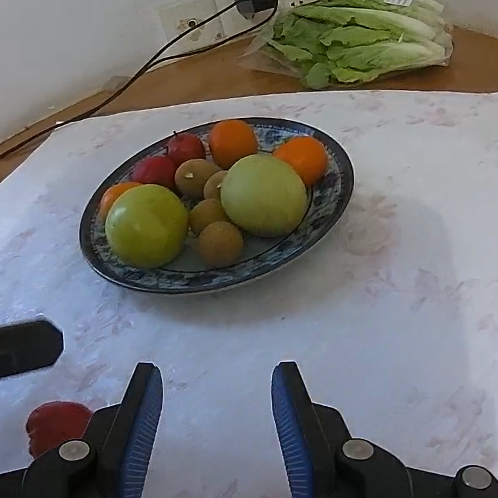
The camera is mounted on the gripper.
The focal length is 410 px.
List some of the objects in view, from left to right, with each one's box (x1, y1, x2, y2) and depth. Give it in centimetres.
red fruit: [26, 400, 92, 459], 14.6 cm
blue patterned plate: [79, 117, 354, 295], 21.7 cm
green round fruit: [105, 184, 189, 269], 20.4 cm
red fruit: [131, 156, 177, 190], 25.8 cm
red fruit: [166, 133, 206, 168], 26.7 cm
brown kiwi fruit: [175, 159, 220, 199], 24.9 cm
brown kiwi fruit: [189, 199, 228, 235], 22.0 cm
brown kiwi fruit: [198, 221, 244, 267], 20.4 cm
orange fruit: [208, 119, 258, 170], 26.0 cm
green round fruit: [220, 153, 309, 237], 19.8 cm
orange fruit: [273, 136, 328, 187], 22.5 cm

